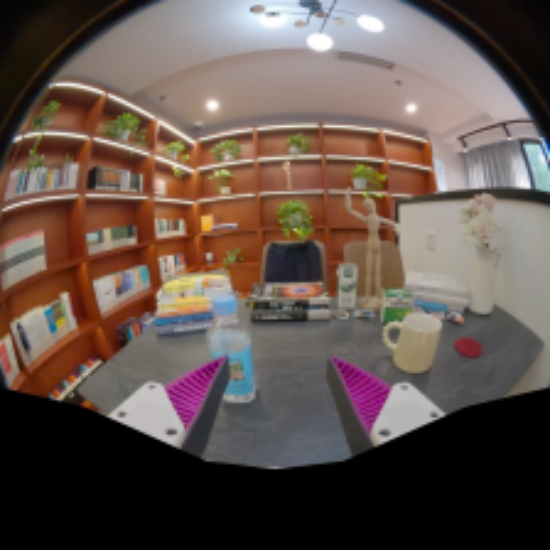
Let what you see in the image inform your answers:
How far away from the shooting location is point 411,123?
1774 millimetres

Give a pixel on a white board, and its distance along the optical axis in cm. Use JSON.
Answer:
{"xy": [438, 266], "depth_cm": 88.0}

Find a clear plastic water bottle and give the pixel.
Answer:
[239,352]

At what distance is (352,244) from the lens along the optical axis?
1.171m

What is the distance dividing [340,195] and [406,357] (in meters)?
2.433

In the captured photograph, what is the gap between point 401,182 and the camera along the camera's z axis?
2209 millimetres

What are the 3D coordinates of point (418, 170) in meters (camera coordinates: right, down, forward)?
(1.894, -1.374, 2.122)

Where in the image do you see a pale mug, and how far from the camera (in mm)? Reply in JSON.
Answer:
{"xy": [416, 340], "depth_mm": 286}

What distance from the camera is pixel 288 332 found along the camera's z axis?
1.636 ft

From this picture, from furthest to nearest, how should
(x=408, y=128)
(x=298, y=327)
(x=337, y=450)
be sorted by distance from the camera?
(x=408, y=128), (x=298, y=327), (x=337, y=450)

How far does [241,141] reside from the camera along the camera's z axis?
238.5 cm

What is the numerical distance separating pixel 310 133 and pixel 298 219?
1.166 m

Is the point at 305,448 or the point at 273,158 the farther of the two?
the point at 273,158

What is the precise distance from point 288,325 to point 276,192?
2127 mm

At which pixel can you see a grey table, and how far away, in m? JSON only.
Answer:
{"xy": [295, 369], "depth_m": 0.362}

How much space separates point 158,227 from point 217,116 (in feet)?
5.050

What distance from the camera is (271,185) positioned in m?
2.495

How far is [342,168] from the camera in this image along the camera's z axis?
7.576 ft

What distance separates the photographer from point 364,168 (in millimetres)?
2018

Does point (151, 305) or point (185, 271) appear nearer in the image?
point (151, 305)

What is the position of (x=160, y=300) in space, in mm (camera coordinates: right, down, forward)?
(-318, 74, 528)
